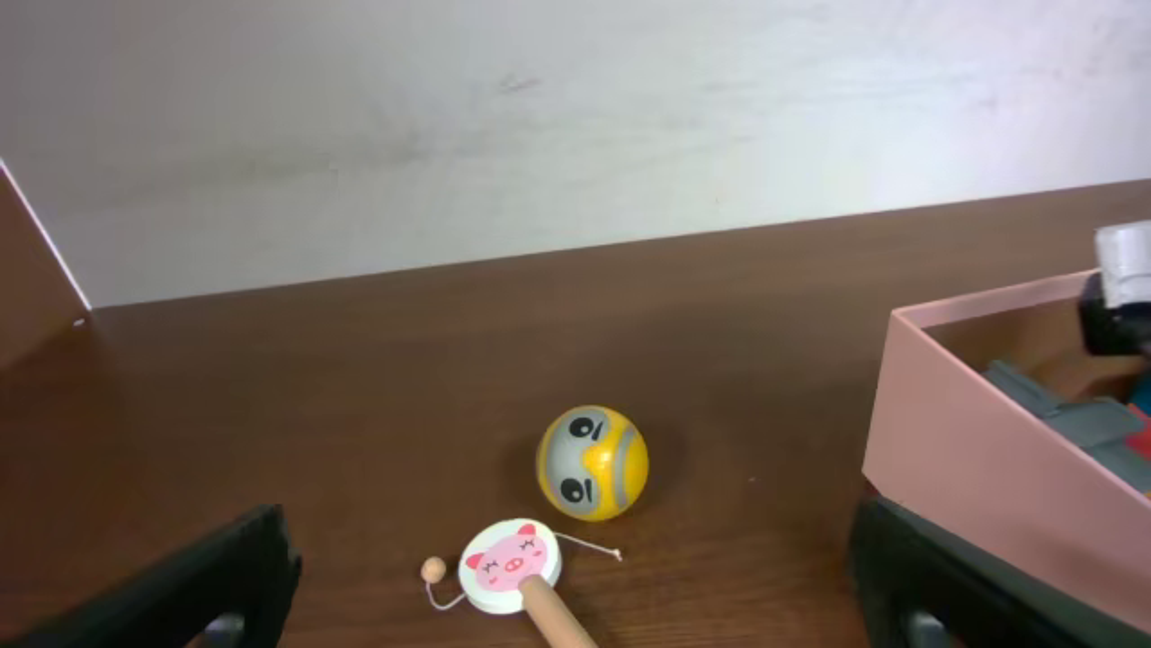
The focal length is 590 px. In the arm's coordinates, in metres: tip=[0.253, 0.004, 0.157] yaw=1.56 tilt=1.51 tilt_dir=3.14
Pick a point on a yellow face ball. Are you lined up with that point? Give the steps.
Yellow face ball: at (594, 449)
Going straight down, the gripper lands: below the image
Gap right in the image ≈ -0.006 m
Gap up in the image ≈ 0.148 m
Image right, in the arm's axes = (cos(yaw), sin(yaw)) = (cos(1.56), sin(1.56)) = (0.011, 1.000)
Image up, in the arm's axes = (-sin(yaw), cos(yaw)) = (-1.000, 0.011)
Move = gap right * image right + gap up * image up = -0.006 * (0.011, 1.000) + 0.148 * (-1.000, 0.011) = (-0.148, -0.004) m
Goal = tip + move = (0.253, 0.004) + (-0.148, -0.004) = (0.105, 0.000) m
Distance to move = sqrt((-0.148)^2 + (-0.004)^2) = 0.148 m
Lined up (within 0.02 m)? 0.148 >= 0.02, so no
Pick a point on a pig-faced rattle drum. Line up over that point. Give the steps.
Pig-faced rattle drum: at (509, 566)
Going straight down, the gripper lands: below the image
Gap right in the image ≈ -0.051 m
Gap up in the image ≈ 0.119 m
Image right, in the arm's axes = (cos(yaw), sin(yaw)) = (cos(1.56), sin(1.56)) = (0.011, 1.000)
Image up, in the arm's axes = (-sin(yaw), cos(yaw)) = (-1.000, 0.011)
Move = gap right * image right + gap up * image up = -0.051 * (0.011, 1.000) + 0.119 * (-1.000, 0.011) = (-0.120, -0.050) m
Goal = tip + move = (0.253, 0.004) + (-0.120, -0.050) = (0.133, -0.046) m
Distance to move = sqrt((-0.120)^2 + (-0.050)^2) = 0.130 m
Already lined up (within 0.02 m)? 0.130 >= 0.02, so no
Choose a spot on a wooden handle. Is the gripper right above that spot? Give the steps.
Wooden handle: at (549, 612)
Going straight down, the gripper lands: below the image
Gap right in the image ≈ -0.031 m
Gap up in the image ≈ 0.093 m
Image right, in the arm's axes = (cos(yaw), sin(yaw)) = (cos(1.56), sin(1.56)) = (0.011, 1.000)
Image up, in the arm's axes = (-sin(yaw), cos(yaw)) = (-1.000, 0.011)
Move = gap right * image right + gap up * image up = -0.031 * (0.011, 1.000) + 0.093 * (-1.000, 0.011) = (-0.093, -0.030) m
Goal = tip + move = (0.253, 0.004) + (-0.093, -0.030) = (0.160, -0.026) m
Distance to move = sqrt((-0.093)^2 + (-0.030)^2) = 0.098 m
Lined up (within 0.02 m)? 0.098 >= 0.02, so no
